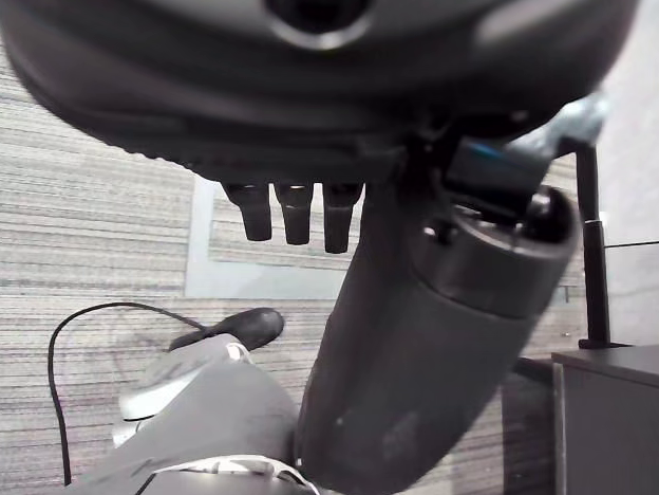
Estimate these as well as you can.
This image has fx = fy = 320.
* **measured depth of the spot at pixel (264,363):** 0.62 m
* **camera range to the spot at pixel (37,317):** 0.51 m
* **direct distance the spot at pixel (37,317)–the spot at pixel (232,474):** 0.59 m
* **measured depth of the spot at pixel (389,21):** 0.04 m
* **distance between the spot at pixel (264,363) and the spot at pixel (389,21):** 0.64 m
